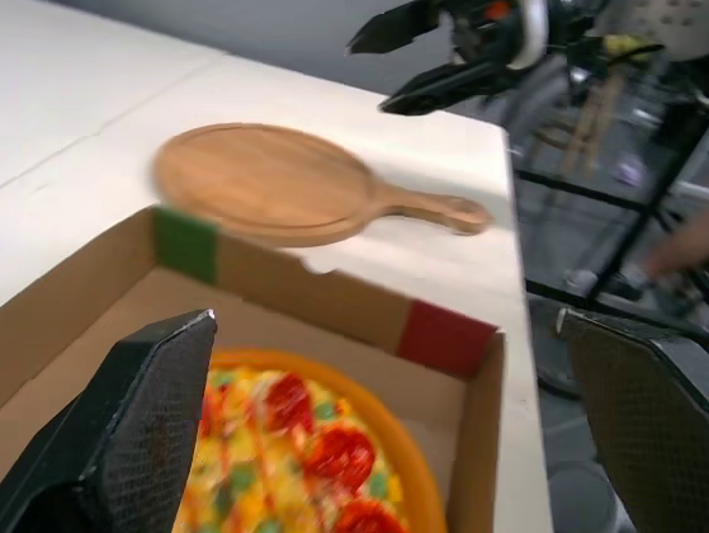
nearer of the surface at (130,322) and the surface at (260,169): The surface at (130,322)
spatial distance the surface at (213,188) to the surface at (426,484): 0.295 m
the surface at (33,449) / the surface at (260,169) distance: 0.423 m
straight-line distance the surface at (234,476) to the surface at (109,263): 0.154 m
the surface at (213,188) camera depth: 0.421 m
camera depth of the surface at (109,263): 0.294 m
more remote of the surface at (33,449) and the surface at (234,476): The surface at (234,476)
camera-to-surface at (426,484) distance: 0.230 m
